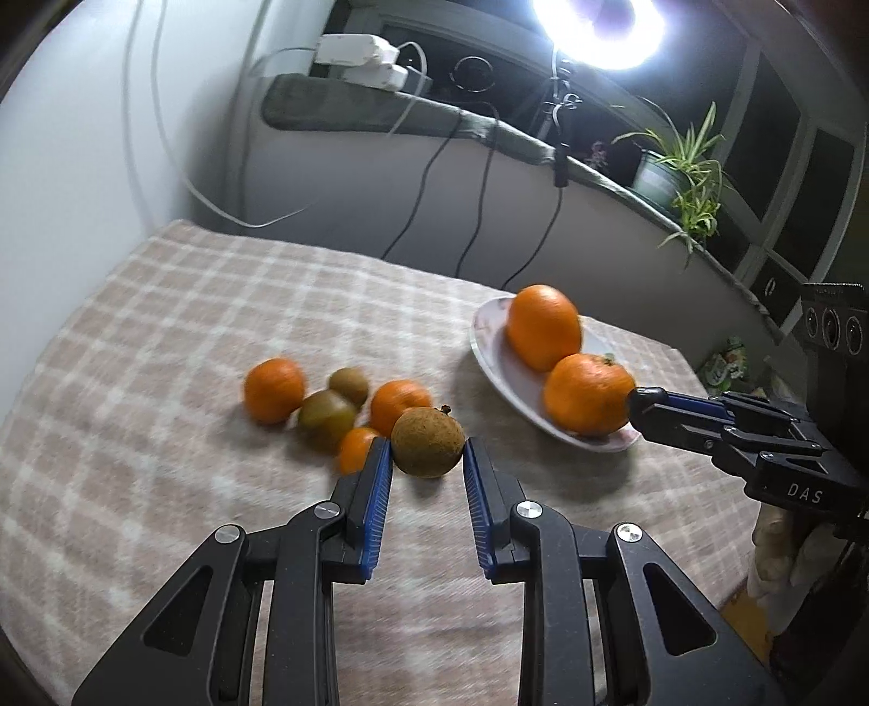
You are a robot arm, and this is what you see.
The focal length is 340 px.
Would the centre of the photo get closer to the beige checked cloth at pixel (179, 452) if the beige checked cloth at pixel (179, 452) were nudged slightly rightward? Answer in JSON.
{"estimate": "yes"}
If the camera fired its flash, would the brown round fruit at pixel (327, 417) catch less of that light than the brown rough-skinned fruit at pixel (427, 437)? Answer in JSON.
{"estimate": "yes"}
